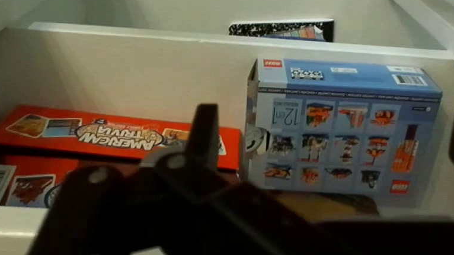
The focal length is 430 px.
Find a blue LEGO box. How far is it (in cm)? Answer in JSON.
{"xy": [341, 115], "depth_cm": 44.5}
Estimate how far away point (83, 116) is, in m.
0.501
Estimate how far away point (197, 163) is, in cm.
11.5
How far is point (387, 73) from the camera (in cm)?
46.4
